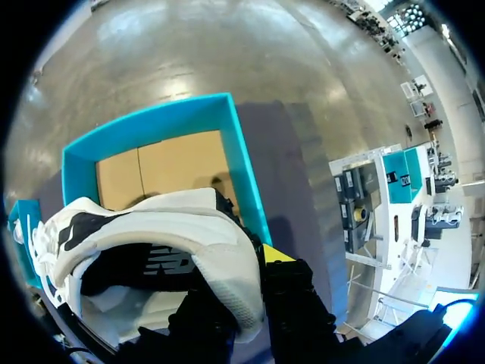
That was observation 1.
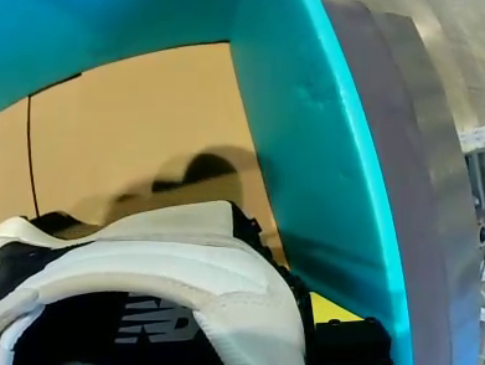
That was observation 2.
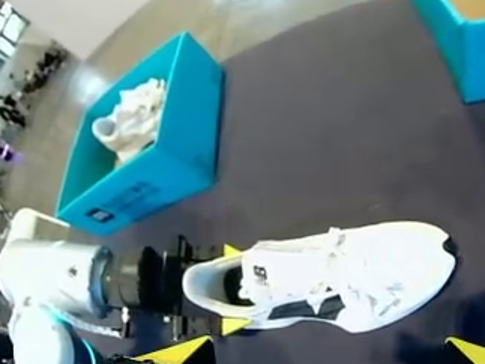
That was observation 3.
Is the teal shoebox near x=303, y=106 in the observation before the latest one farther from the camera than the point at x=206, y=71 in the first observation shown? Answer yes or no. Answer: No
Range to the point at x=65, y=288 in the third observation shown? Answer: 344 mm
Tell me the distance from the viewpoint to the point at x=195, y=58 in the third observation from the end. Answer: 1131 mm
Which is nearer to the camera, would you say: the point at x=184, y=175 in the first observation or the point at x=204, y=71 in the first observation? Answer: The point at x=184, y=175 in the first observation
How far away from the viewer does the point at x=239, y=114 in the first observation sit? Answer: 392 mm
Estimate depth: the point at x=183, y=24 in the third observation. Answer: 3201 mm
